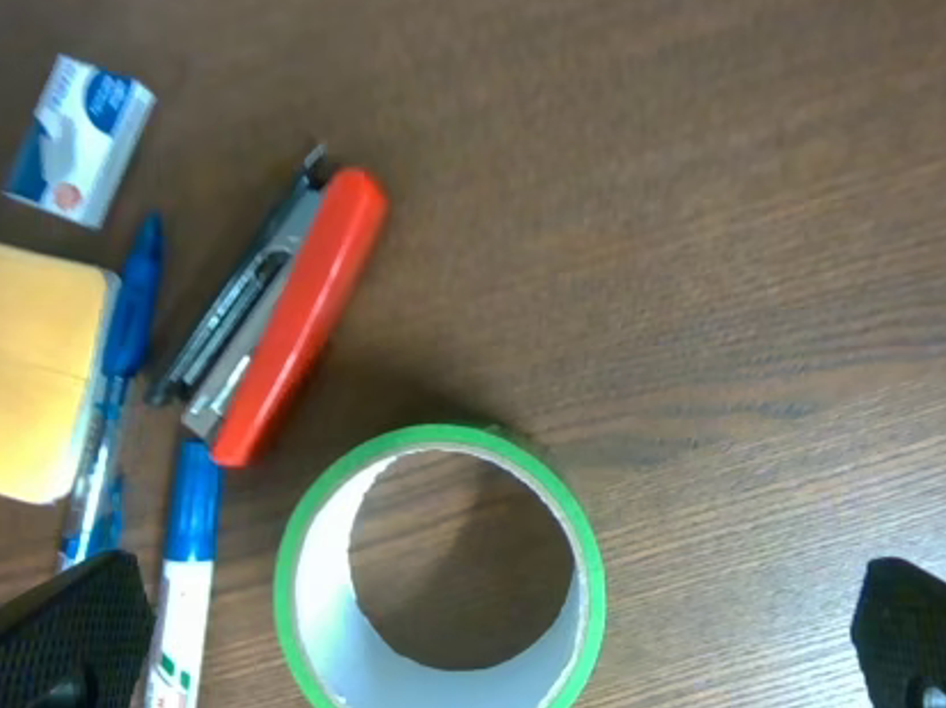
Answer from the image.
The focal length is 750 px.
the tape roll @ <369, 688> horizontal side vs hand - left
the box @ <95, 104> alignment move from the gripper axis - left 0.14 m and up 0.03 m
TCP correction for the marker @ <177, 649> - left 0.10 m and down 0.12 m
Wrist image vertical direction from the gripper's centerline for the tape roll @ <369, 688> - down
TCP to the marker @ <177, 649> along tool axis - 0.10 m
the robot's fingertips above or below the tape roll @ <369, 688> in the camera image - above
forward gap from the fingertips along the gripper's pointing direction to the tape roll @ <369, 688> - 0.08 m
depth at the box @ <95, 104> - 0.25 m
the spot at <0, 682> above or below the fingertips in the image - below
